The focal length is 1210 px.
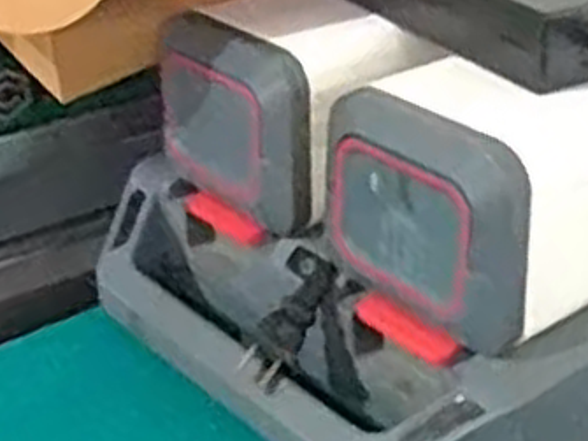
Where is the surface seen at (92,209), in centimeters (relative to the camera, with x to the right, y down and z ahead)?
(-12.3, -0.7, 75.1)

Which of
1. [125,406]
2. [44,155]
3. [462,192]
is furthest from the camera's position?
[44,155]

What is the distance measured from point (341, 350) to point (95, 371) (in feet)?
0.444

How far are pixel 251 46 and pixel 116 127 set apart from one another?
182mm

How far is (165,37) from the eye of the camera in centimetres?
59.8

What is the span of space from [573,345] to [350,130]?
0.129 m

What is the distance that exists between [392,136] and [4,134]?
0.283 metres

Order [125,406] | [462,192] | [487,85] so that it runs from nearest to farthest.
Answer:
[462,192] → [487,85] → [125,406]

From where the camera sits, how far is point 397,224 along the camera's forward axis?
0.515 m

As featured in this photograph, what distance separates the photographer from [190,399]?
2.032 ft

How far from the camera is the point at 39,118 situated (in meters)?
0.697

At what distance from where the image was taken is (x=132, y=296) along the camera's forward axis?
62.5cm

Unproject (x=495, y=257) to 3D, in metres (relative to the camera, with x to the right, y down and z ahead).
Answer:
(0.079, 0.014, 0.472)

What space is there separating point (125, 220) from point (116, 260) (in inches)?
0.89

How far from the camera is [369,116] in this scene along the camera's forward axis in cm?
51.0

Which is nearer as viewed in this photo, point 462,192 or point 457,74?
point 462,192

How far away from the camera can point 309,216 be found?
0.575 metres

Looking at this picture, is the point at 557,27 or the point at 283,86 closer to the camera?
the point at 557,27

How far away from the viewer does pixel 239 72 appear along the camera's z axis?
22.94 inches

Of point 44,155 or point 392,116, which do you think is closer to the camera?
point 392,116

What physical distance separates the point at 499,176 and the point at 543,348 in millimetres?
80

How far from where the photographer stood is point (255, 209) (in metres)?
0.601

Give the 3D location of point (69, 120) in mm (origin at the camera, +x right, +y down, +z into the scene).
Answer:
(-130, -59, 711)
